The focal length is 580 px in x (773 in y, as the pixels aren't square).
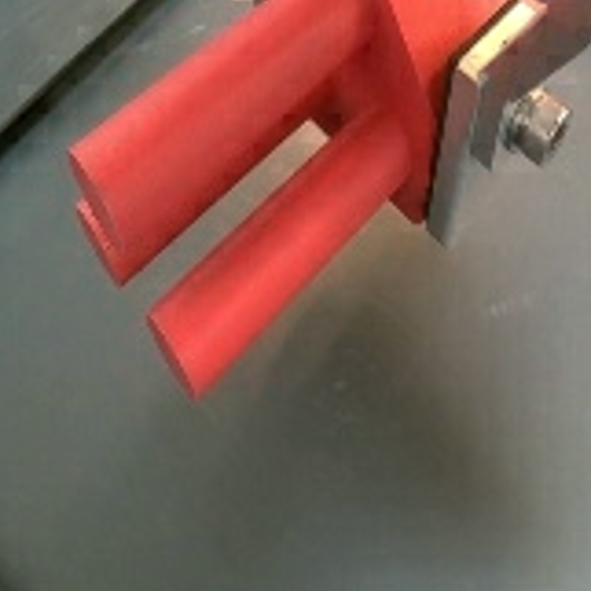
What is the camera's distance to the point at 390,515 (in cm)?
15.9

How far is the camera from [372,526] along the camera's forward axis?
159 mm

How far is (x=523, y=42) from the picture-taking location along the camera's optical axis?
0.098 meters

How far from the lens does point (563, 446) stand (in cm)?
16.3

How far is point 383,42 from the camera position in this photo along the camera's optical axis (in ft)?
0.376

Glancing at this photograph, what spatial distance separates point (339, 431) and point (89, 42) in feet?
0.508

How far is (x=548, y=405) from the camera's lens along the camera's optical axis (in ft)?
0.551

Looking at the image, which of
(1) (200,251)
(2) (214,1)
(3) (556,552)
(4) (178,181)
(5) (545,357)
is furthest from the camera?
(2) (214,1)

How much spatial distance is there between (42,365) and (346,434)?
3.79 inches

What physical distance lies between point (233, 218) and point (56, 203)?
6.5 centimetres

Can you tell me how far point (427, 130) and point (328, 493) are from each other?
0.275ft

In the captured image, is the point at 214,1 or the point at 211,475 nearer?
the point at 211,475

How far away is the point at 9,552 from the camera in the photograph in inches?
6.43

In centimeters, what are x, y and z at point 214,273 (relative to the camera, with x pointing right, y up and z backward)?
(-1.5, 0.3, -10.8)

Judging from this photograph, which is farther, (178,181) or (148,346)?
(148,346)

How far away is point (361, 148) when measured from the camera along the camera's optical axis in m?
0.119

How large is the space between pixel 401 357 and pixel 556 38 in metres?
0.097

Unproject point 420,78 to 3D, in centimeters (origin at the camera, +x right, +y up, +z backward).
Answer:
(2.5, 3.2, -11.1)

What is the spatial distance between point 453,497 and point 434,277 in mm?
54

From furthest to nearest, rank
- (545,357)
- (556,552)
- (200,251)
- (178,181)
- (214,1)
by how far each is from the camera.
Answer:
(214,1)
(200,251)
(545,357)
(556,552)
(178,181)

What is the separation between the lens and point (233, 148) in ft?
0.340

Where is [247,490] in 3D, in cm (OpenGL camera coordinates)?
(-1.3, -4.1, -16.5)
